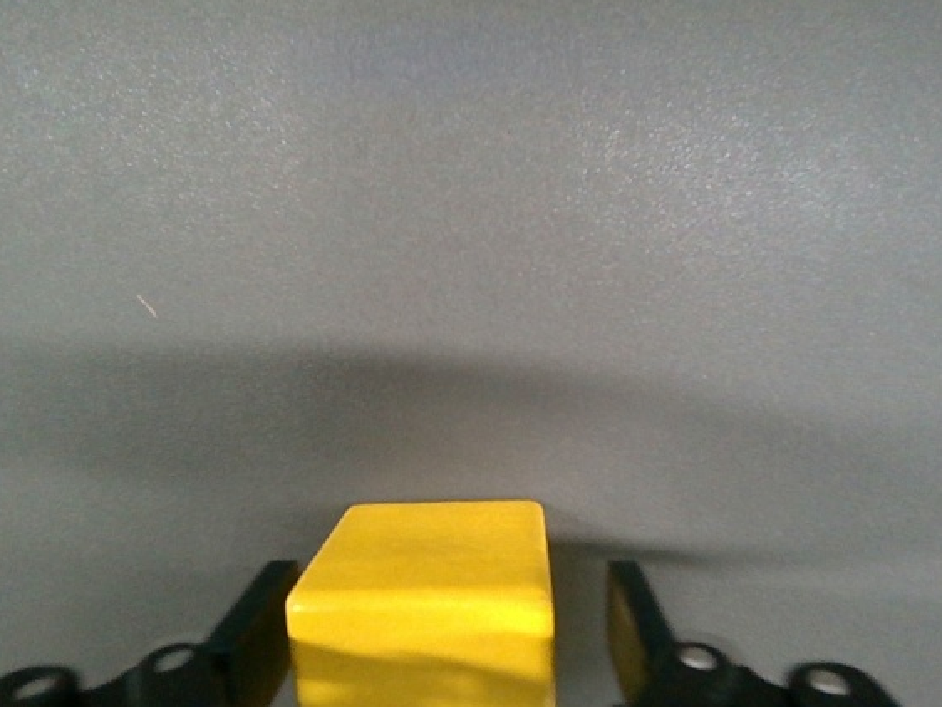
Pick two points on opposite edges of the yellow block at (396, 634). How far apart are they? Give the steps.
Physical size ≈ 4.3 cm
Endpoints: (291, 637), (552, 631)
Apparent size = sqrt((552 - 291)^2 + (637 - 631)^2) = 261 px
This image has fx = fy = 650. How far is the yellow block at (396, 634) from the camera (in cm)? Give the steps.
Depth = focal length * physical size / apparent size = 650 * 4.3 / 261 = 10.7 cm
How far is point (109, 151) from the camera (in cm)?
15.5
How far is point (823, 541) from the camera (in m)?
0.161
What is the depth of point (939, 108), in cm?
14.9
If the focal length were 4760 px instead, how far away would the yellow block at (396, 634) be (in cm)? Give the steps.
Depth = focal length * physical size / apparent size = 4760 * 4.3 / 261 = 78.4 cm
